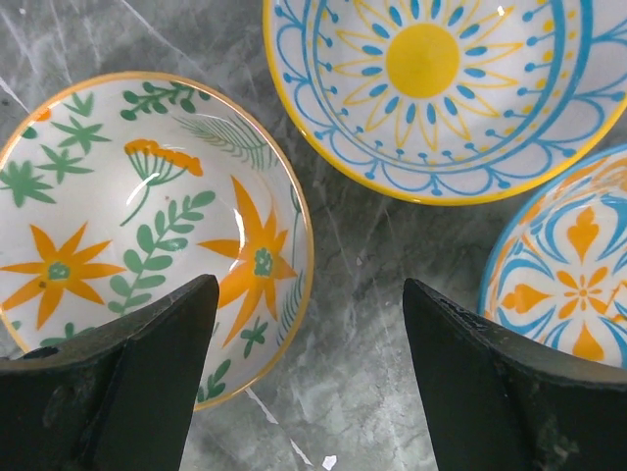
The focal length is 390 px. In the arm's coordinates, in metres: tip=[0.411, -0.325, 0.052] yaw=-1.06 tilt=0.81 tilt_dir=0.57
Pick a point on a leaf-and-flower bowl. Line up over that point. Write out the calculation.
Leaf-and-flower bowl: pixel (148, 226)
Where the gripper would land: (315, 286)
Gap right in the picture ≈ -0.081 m
Gap up in the picture ≈ 0.023 m
Picture right, in the arm's axes = (cos(yaw), sin(yaw)) = (cos(-1.06), sin(-1.06)) = (0.489, -0.872)
Picture up, in the arm's axes = (-sin(yaw), cos(yaw)) = (0.872, 0.489)
Move = gap right × picture right + gap up × picture up = -0.081 × (0.489, -0.872) + 0.023 × (0.872, 0.489) = (-0.020, 0.082) m
Target = tip + move = (0.411, -0.325) + (-0.020, 0.082) = (0.391, -0.243) m
Distance to move = √((-0.020)² + 0.082²) = 0.084 m
Already lined up (within 0.02 m)? 0.084 ≥ 0.02, so no
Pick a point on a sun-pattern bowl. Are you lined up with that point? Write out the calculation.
Sun-pattern bowl: pixel (431, 88)
Where the gripper would land: (315, 286)
Gap right in the picture ≈ 0.048 m
Gap up in the picture ≈ 0.082 m
Picture right, in the arm's axes = (cos(yaw), sin(yaw)) = (cos(-1.06), sin(-1.06)) = (0.489, -0.872)
Picture up, in the arm's axes = (-sin(yaw), cos(yaw)) = (0.872, 0.489)
Move = gap right × picture right + gap up × picture up = 0.048 × (0.489, -0.872) + 0.082 × (0.872, 0.489) = (0.095, -0.002) m
Target = tip + move = (0.411, -0.325) + (0.095, -0.002) = (0.506, -0.327) m
Distance to move = √(0.095² + (-0.002)²) = 0.095 m
Lined up (within 0.02 m)? 0.095 ≥ 0.02, so no
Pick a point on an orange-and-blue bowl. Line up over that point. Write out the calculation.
Orange-and-blue bowl: pixel (568, 285)
Where the gripper would land: (315, 286)
Gap right in the picture ≈ 0.110 m
Gap up in the picture ≈ -0.003 m
Picture right, in the arm's axes = (cos(yaw), sin(yaw)) = (cos(-1.06), sin(-1.06)) = (0.489, -0.872)
Picture up, in the arm's axes = (-sin(yaw), cos(yaw)) = (0.872, 0.489)
Move = gap right × picture right + gap up × picture up = 0.110 × (0.489, -0.872) + (-0.003) × (0.872, 0.489) = (0.051, -0.097) m
Target = tip + move = (0.411, -0.325) + (0.051, -0.097) = (0.462, -0.422) m
Distance to move = √(0.051² + (-0.097)²) = 0.110 m
Already lined up (within 0.02 m)? 0.110 ≥ 0.02, so no
